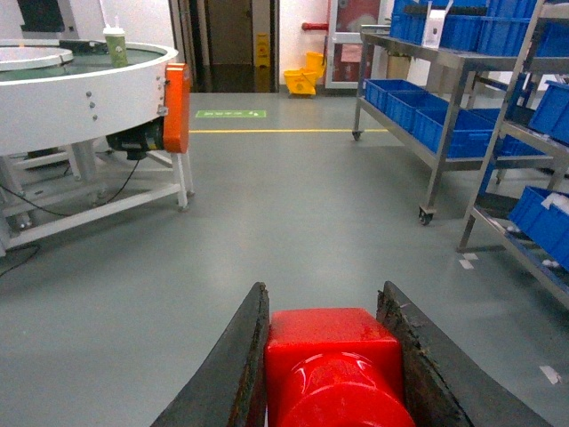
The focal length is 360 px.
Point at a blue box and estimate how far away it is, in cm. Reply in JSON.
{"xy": [549, 120], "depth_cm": 133.8}
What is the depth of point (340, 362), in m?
0.077
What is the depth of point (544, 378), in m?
1.245
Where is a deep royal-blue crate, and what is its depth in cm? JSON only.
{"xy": [544, 224], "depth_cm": 143.5}
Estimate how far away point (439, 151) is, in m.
1.843
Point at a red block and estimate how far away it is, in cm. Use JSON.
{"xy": [334, 369], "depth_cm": 7.4}
